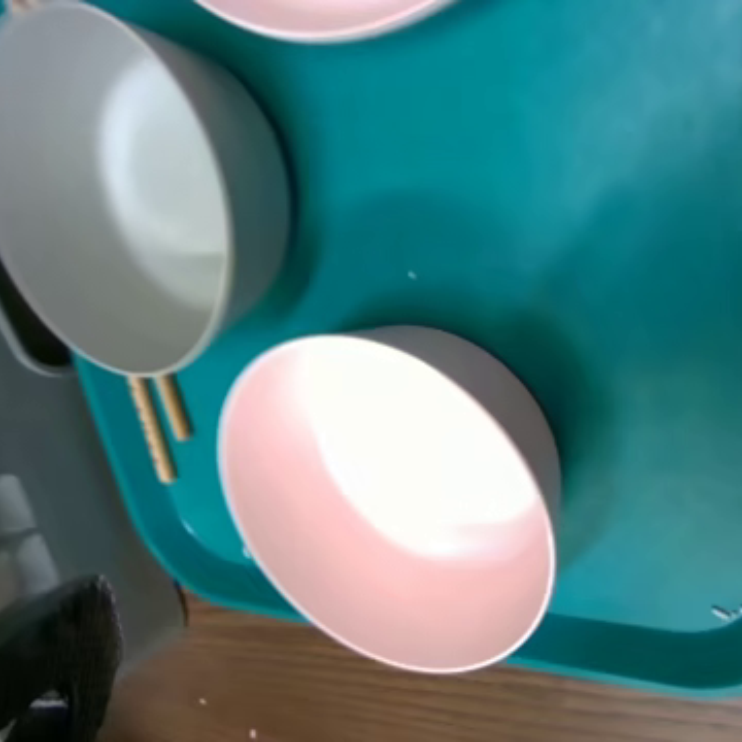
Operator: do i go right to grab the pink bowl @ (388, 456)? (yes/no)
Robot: No
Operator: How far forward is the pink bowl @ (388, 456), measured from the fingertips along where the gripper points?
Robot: 14.7 cm
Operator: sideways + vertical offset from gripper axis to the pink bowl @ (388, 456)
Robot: Left 1.9 cm, down 6.6 cm
